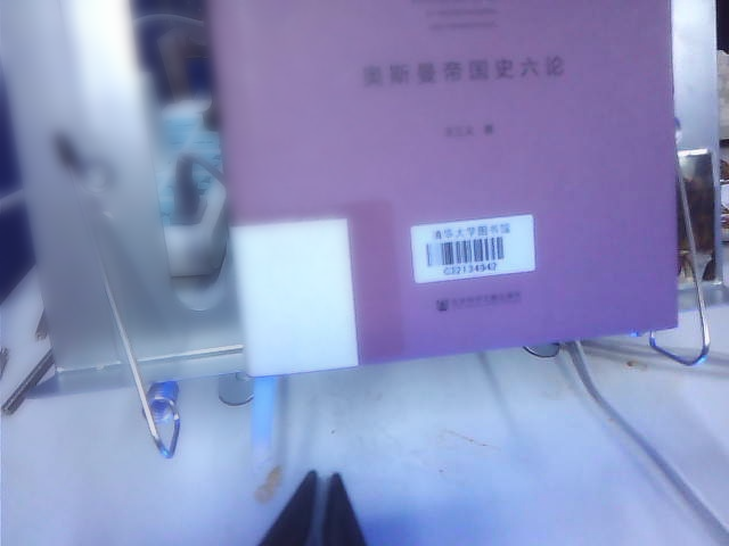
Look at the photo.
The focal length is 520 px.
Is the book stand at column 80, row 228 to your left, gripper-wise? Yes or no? Yes.
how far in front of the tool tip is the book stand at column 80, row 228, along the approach 10.2 cm.
